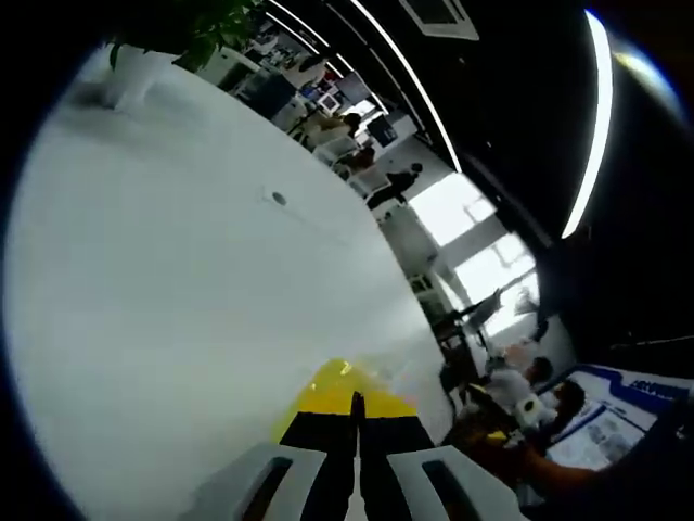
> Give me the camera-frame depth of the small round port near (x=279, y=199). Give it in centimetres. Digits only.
44.9
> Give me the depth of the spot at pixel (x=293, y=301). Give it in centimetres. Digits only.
32.4
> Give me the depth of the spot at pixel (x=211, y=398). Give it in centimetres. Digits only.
15.1
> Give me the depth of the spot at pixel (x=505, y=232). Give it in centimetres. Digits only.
393.9
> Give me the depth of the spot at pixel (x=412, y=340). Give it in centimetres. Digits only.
64.1
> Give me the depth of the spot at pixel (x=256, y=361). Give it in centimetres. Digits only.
21.6
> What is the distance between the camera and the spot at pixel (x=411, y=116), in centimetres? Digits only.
467.2
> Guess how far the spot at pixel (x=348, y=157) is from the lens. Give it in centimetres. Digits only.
293.7
